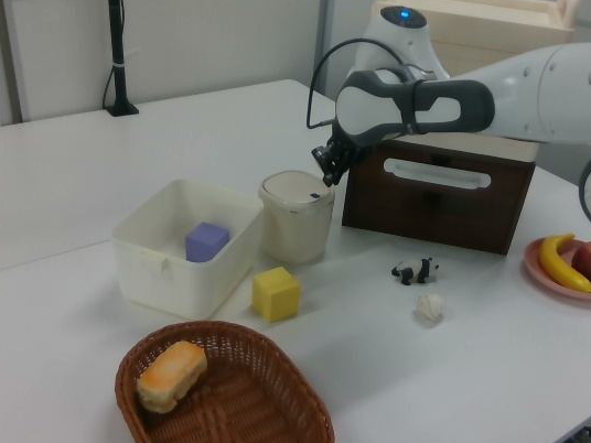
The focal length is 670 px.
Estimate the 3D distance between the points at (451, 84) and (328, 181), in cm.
44.9
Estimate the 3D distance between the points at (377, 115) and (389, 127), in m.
0.023
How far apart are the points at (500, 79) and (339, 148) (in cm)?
40.5
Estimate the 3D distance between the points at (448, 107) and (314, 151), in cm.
37.0
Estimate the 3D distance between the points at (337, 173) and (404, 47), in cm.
32.1
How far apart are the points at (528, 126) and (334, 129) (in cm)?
41.3
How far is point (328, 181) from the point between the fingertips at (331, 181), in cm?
2.1
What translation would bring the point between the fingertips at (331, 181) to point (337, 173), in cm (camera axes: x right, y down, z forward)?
1.2, -1.3, -1.3
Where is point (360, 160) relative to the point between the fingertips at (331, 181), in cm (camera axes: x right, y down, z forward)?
5.0, -3.4, -3.2
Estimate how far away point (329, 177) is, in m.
1.206
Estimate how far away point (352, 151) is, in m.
1.165
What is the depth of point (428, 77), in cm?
93.5
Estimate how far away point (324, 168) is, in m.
1.159
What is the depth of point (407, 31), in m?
0.936
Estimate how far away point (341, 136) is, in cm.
110.6
